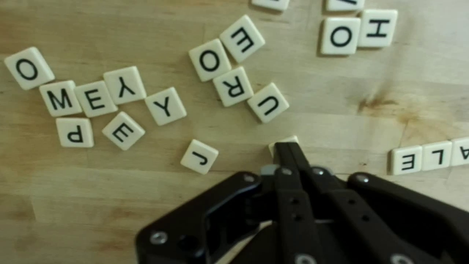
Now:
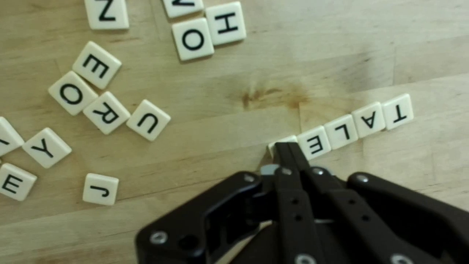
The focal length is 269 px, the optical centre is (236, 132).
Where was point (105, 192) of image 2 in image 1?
[204, 160]
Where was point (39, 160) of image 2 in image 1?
[155, 116]
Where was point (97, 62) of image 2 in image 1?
[245, 36]
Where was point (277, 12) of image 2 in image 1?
[425, 29]
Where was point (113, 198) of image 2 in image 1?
[208, 168]
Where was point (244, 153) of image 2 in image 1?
[341, 155]
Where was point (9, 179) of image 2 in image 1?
[122, 128]
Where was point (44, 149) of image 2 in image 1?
[164, 106]
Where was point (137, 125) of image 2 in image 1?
[258, 105]
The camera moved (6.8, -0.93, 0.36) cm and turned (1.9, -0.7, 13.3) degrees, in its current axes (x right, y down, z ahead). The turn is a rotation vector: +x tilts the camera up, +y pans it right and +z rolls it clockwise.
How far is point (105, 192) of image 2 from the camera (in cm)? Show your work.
Same point in image 1: (204, 160)
Lens distortion: small
Without the rotation = (204, 160) rotated by (-1.9, 0.7, -13.3) degrees = (216, 175)
Disparity in x = 216 − 105 = 111 px
Pixels from centre = 216 − 236 = -20 px
Depth = (focal length × move right − pixels from centre × move ahead) / disparity = (269 × 6.8 − (-20) × 0.36) / 111 = (1829.2 − (-7.2)) / 111 = 1836.4 / 111 = 16.5 cm
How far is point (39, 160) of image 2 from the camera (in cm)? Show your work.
Same point in image 1: (155, 116)
Lens distortion: small
Without the rotation = (155, 116) rotated by (-1.9, 0.7, -13.3) degrees = (158, 143)
Disparity in x = 158 − 39 = 119 px
Pixels from centre = 158 − 236 = -78 px
Depth = (focal length × move right − pixels from centre × move ahead) / disparity = (269 × 6.8 − (-78) × 0.36) / 119 = (1829.2 − (-28.08)) / 119 = 1857.28 / 119 = 15.6 cm
